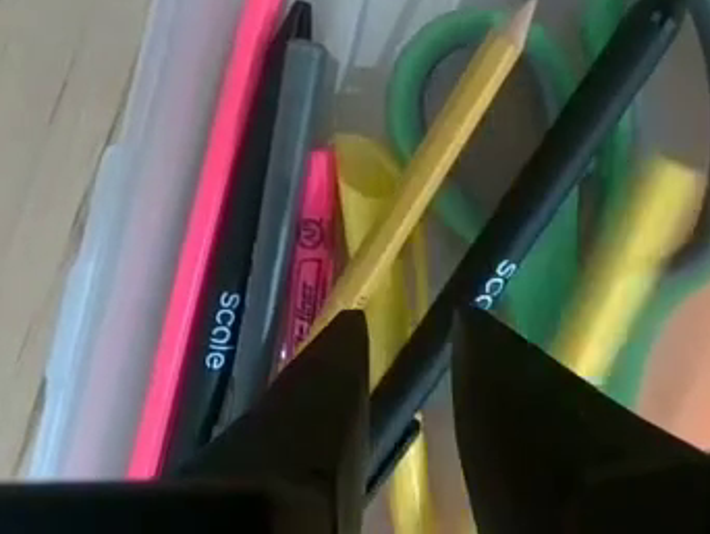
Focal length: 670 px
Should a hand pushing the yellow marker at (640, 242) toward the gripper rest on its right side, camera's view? yes
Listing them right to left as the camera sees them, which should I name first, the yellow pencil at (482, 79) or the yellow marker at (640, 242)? the yellow marker
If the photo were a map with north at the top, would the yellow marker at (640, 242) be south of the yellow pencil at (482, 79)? yes
